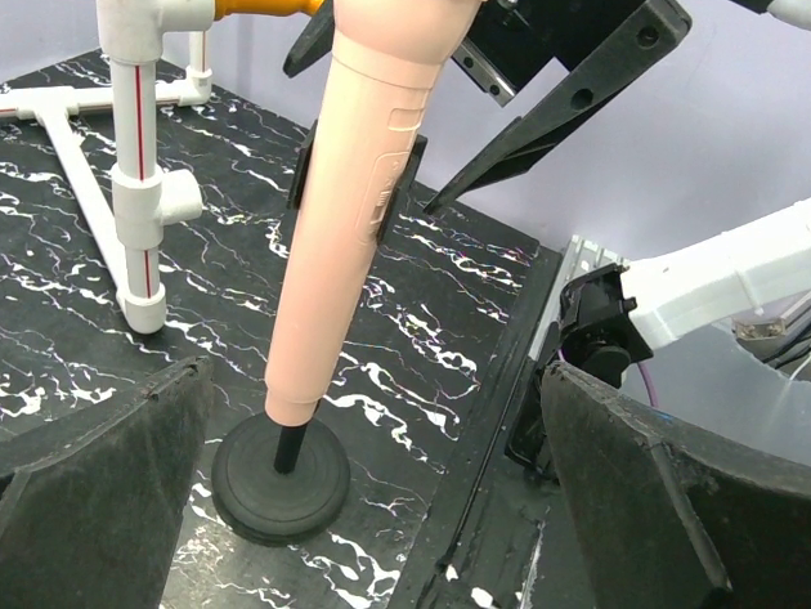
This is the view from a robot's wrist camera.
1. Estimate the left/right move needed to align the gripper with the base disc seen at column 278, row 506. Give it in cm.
Probably 7.6cm left.
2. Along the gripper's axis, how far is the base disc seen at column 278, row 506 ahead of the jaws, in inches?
2.6in more.
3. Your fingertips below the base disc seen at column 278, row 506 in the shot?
No.
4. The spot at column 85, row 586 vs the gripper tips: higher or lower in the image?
In the image, the spot at column 85, row 586 appears lower than the gripper tips.
